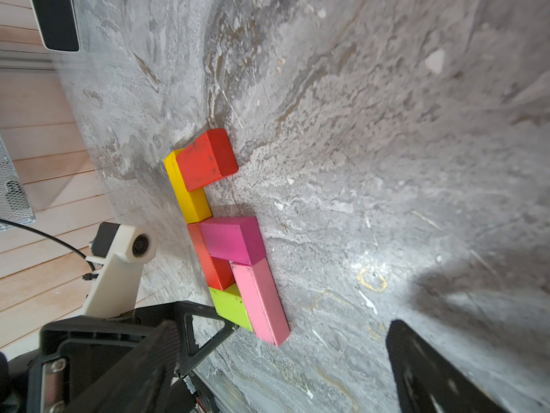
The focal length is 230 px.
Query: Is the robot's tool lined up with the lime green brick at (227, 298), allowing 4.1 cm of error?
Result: no
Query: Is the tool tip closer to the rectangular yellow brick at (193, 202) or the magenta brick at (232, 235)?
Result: Closest is the magenta brick.
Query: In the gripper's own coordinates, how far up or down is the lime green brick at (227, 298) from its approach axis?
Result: The TCP, moving up or down in the tool frame to center on the lime green brick at (227, 298), needs to go 7.3 cm down.
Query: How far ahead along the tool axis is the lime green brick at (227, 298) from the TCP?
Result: The lime green brick at (227, 298) is 8.4 cm ahead.
